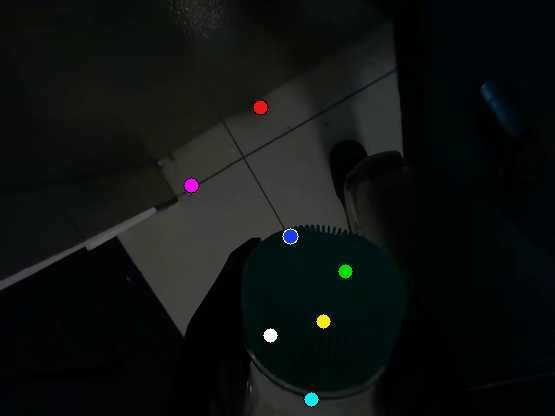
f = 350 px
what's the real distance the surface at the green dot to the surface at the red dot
21.8 inches
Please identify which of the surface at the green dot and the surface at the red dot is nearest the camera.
the surface at the green dot
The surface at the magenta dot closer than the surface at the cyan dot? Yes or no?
no
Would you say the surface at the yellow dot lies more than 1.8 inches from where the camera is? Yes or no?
yes
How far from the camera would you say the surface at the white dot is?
2.6 inches
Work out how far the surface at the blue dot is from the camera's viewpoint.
3.1 inches
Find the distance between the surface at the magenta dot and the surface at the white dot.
23.4 inches
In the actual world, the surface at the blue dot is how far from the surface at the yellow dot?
0.8 inches
